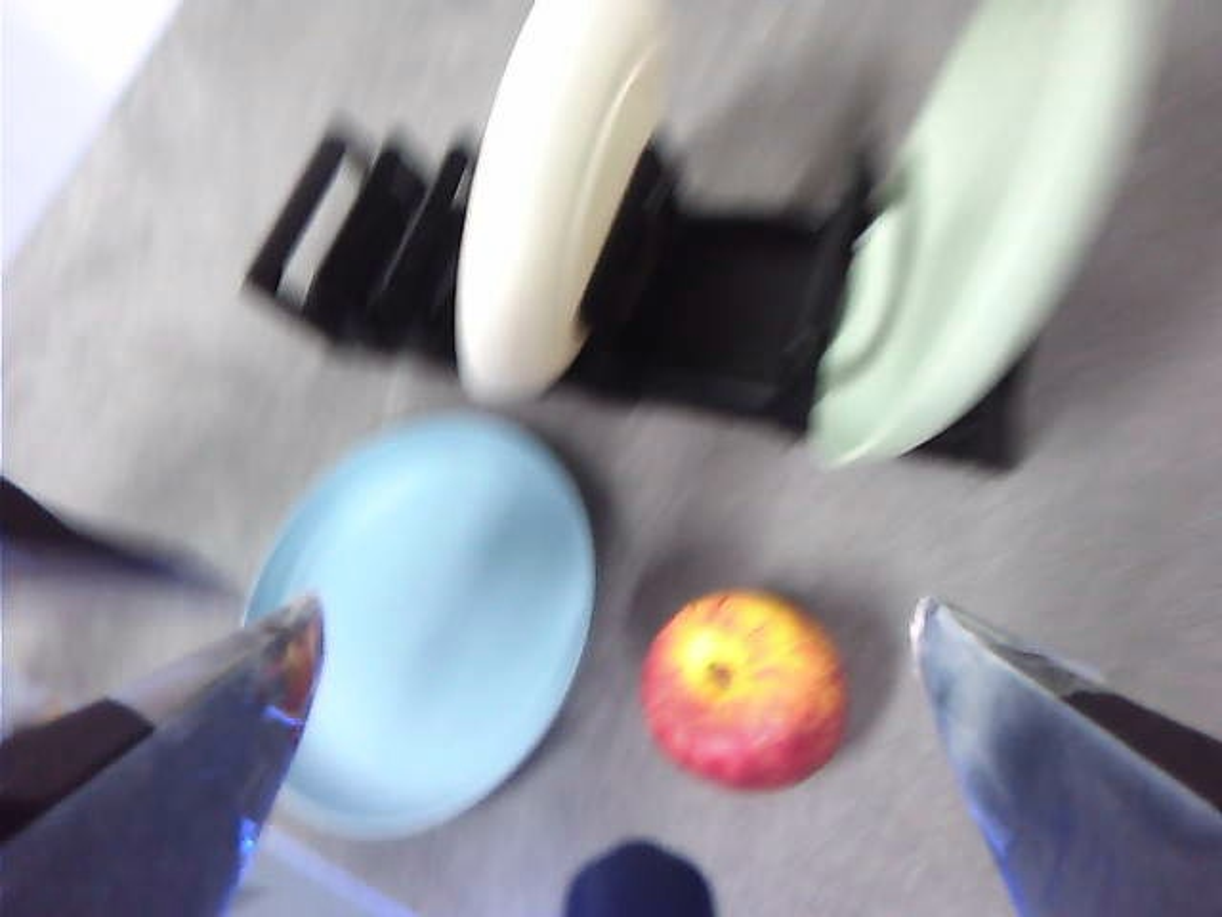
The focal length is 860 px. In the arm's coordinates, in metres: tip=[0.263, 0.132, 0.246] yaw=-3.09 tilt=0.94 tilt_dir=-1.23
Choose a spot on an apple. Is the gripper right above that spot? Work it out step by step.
Apple: at (745, 692)
Spot straight below the gripper: (846, 816)
Gap right in the picture ≈ -0.021 m
Gap up in the picture ≈ 0.032 m
Picture right, in the arm's axes = (cos(yaw), sin(yaw)) = (cos(-3.09), sin(-3.09)) = (-0.999, -0.052)
Picture up, in the arm's axes = (-sin(yaw), cos(yaw)) = (0.052, -0.999)
Move = gap right * picture right + gap up * picture up = -0.021 * (-0.999, -0.052) + 0.032 * (0.052, -0.999) = (0.023, -0.031) m
Goal = tip + move = (0.263, 0.132) + (0.023, -0.031) = (0.286, 0.101) m
Distance to move = sqrt(0.023^2 + (-0.031)^2) = 0.039 m
Lined up (within 0.02 m)? 0.039 >= 0.02, so no
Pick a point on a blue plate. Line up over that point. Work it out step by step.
Blue plate: at (443, 545)
Spot straight below the gripper: (846, 816)
Gap right in the picture ≈ -0.187 m
Gap up in the picture ≈ 0.135 m
Picture right, in the arm's axes = (cos(yaw), sin(yaw)) = (cos(-3.09), sin(-3.09)) = (-0.999, -0.052)
Picture up, in the arm's axes = (-sin(yaw), cos(yaw)) = (0.052, -0.999)
Move = gap right * picture right + gap up * picture up = -0.187 * (-0.999, -0.052) + 0.135 * (0.052, -0.999) = (0.194, -0.125) m
Goal = tip + move = (0.263, 0.132) + (0.194, -0.125) = (0.457, 0.007) m
Distance to move = sqrt(0.194^2 + (-0.125)^2) = 0.231 m
Lined up already (within 0.02 m)? 0.231 >= 0.02, so no
